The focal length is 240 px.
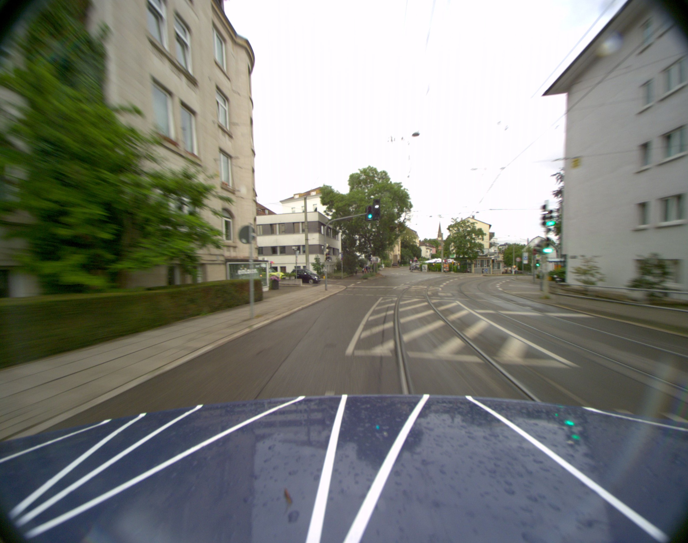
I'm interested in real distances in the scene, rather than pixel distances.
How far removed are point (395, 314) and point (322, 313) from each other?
9.36 feet

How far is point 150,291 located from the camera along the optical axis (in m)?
8.88

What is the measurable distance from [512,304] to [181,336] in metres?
12.5

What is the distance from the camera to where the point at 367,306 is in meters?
10.5

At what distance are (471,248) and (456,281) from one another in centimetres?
5077

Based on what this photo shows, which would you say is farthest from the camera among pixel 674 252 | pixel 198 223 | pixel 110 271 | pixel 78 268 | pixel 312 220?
pixel 312 220

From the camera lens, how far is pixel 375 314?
27.9 feet

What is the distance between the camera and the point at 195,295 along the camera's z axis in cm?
780

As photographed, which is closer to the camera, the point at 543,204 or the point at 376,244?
the point at 543,204

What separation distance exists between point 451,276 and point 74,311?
36667 millimetres

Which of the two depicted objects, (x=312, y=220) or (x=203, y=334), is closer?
(x=203, y=334)

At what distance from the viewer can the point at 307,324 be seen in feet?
25.3

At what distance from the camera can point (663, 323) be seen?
664cm

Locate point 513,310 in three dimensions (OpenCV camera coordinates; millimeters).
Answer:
(6505, 1394, 9339)

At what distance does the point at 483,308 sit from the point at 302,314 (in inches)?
281

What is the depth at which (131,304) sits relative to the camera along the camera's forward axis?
18.8ft

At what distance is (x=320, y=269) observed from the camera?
32.9m

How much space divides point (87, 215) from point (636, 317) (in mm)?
15303

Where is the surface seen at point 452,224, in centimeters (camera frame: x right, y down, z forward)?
(2805, -1297, 6301)

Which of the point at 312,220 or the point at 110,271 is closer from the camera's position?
the point at 110,271

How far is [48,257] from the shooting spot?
23.0 feet

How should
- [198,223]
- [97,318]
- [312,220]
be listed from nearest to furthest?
[97,318]
[198,223]
[312,220]

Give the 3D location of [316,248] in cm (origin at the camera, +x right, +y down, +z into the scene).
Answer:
(-429, -380, 3566)
